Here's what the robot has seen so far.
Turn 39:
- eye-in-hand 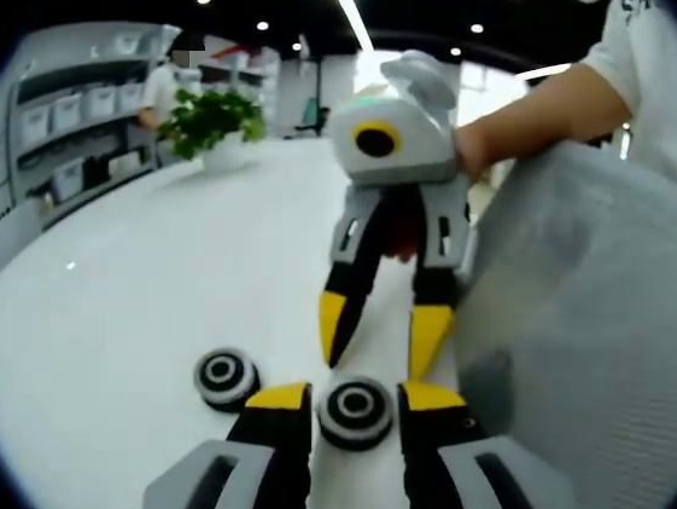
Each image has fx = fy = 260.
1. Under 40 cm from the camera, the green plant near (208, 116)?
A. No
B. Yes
A
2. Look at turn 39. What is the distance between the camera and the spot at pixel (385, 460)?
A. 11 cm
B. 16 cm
A
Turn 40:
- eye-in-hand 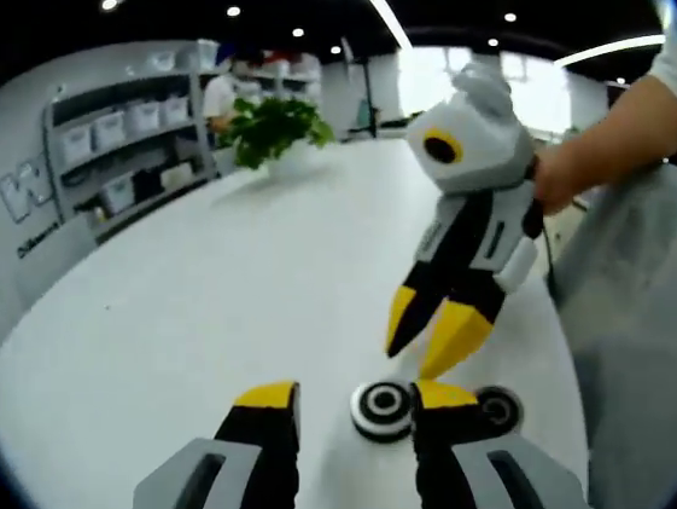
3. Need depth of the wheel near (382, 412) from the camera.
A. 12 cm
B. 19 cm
A
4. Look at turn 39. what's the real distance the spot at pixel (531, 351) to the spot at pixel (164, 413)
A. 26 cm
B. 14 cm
A
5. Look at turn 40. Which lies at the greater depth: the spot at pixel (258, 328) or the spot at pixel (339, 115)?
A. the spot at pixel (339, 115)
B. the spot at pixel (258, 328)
A
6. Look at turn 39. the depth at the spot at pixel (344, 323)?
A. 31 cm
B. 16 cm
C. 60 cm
B
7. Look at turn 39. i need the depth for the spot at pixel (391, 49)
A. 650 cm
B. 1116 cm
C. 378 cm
C
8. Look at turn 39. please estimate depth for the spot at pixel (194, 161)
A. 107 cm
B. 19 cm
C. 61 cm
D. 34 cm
A
